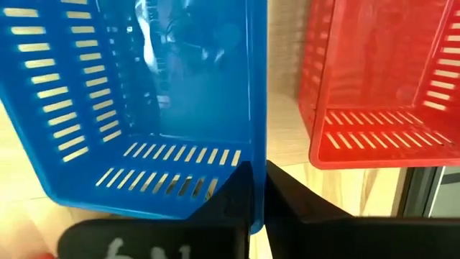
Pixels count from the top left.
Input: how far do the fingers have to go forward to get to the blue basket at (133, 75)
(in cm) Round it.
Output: 8 centimetres
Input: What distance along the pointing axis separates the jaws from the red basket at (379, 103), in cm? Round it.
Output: 9 centimetres
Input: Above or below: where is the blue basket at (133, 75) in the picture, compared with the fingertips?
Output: above
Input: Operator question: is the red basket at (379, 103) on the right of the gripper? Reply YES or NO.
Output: YES
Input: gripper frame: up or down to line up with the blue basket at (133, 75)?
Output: up
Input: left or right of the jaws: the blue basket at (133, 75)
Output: left
